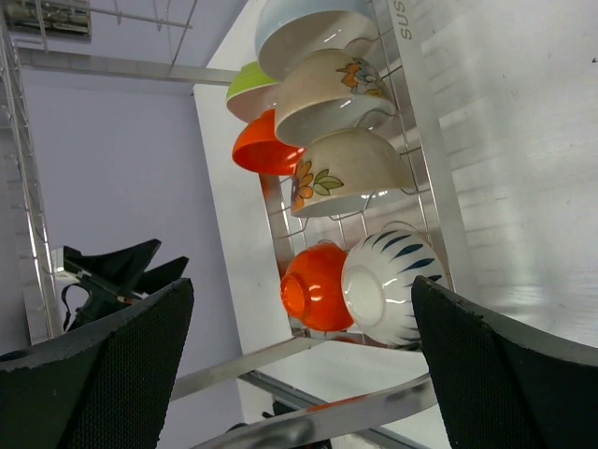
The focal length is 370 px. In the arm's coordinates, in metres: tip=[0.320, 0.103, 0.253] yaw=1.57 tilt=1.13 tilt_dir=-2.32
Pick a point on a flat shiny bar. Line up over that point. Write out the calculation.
Flat shiny bar: pixel (426, 139)
Spot straight below the gripper: (571, 216)
Offset right in the picture ≈ -0.082 m
Offset up in the picture ≈ 0.057 m
Picture right, in the arm's axes = (cos(yaw), sin(yaw)) = (cos(1.57), sin(1.57)) = (0.001, 1.000)
Picture up, in the arm's axes = (-sin(yaw), cos(yaw)) = (-1.000, 0.001)
Move = offset right · picture right + offset up · picture up = -0.082 · (0.001, 1.000) + 0.057 · (-1.000, 0.001) = (-0.057, -0.082) m
Target = tip + move = (0.320, 0.103) + (-0.057, -0.082) = (0.263, 0.021) m
Length of the move = √((-0.057)² + (-0.082)²) = 0.100 m
Lined up to begin with (within 0.02 m)? 0.100 ≥ 0.02, so no
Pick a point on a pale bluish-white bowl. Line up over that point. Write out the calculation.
Pale bluish-white bowl: pixel (308, 23)
Spot straight below the gripper: (571, 216)
Offset right in the picture ≈ -0.169 m
Offset up in the picture ≈ 0.156 m
Picture right, in the arm's axes = (cos(yaw), sin(yaw)) = (cos(1.57), sin(1.57)) = (0.001, 1.000)
Picture up, in the arm's axes = (-sin(yaw), cos(yaw)) = (-1.000, 0.001)
Move = offset right · picture right + offset up · picture up = -0.169 · (0.001, 1.000) + 0.156 · (-1.000, 0.001) = (-0.156, -0.169) m
Target = tip + move = (0.320, 0.103) + (-0.156, -0.169) = (0.164, -0.066) m
Length of the move = √((-0.156)² + (-0.169)²) = 0.230 m
Lined up to begin with (within 0.02 m)? 0.230 ≥ 0.02, so no
